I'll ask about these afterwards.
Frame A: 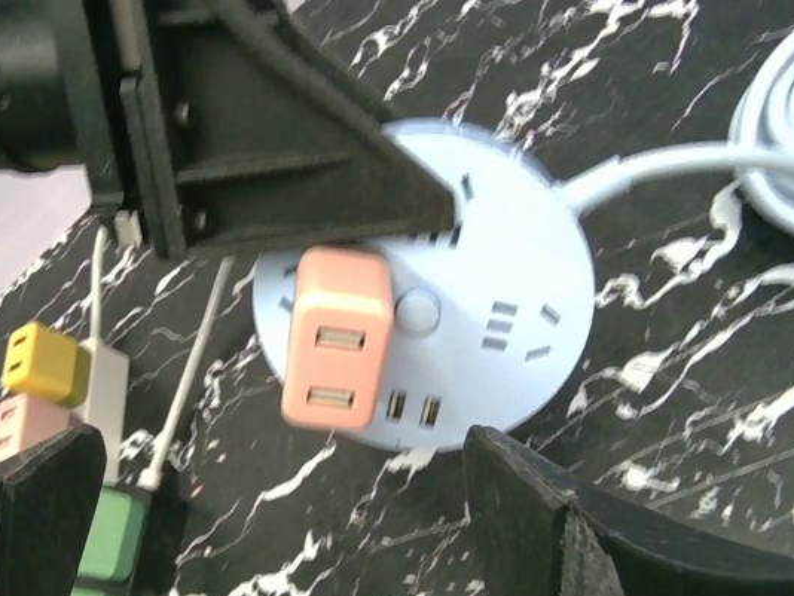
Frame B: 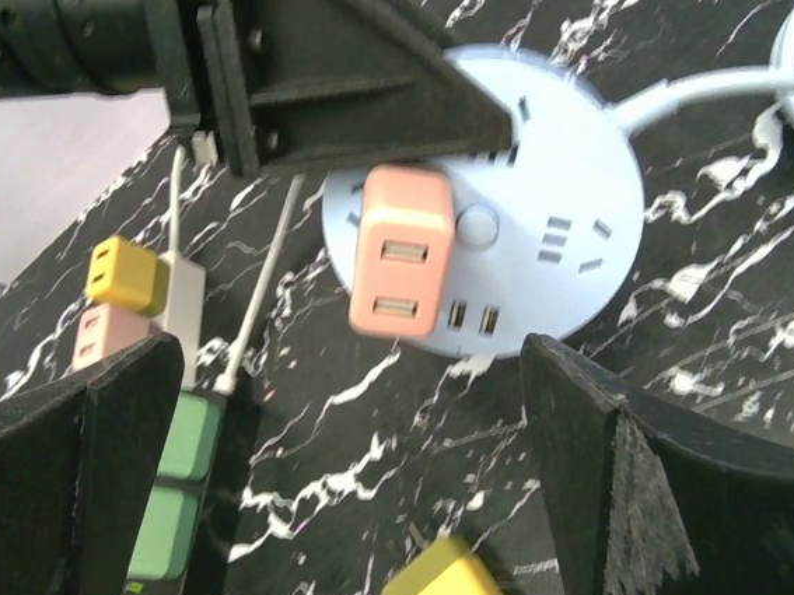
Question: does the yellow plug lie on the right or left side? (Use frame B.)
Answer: Left

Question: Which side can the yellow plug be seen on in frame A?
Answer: Left

